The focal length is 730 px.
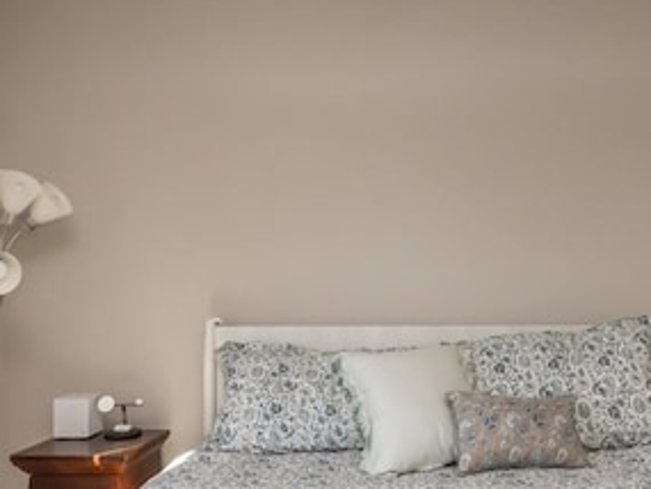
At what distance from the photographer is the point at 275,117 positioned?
10.00ft

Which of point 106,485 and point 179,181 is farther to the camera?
point 179,181

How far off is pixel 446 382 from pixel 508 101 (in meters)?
1.23

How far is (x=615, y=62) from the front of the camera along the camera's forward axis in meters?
2.87

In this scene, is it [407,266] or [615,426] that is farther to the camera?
[407,266]

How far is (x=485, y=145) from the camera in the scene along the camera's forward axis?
9.60 feet

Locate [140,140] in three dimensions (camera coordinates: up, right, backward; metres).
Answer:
(0.41, -0.72, -3.12)

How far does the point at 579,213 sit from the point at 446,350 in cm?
87

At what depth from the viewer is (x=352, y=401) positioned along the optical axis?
2486 millimetres

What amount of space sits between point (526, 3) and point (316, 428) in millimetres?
1866

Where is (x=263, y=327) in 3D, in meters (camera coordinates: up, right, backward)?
(-0.33, -0.23, -2.91)

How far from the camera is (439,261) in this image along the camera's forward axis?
2.92m

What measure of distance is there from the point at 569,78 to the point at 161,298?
187 cm

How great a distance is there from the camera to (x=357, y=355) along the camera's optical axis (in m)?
2.46

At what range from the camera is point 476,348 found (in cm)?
252

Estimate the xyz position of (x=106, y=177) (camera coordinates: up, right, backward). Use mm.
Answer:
(259, -855, -3126)

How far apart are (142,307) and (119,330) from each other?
0.42 feet

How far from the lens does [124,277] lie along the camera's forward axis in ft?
10.1

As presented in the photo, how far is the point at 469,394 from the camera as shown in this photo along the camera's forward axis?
226 cm

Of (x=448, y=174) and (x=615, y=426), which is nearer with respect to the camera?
(x=615, y=426)

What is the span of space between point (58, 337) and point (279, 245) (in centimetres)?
95
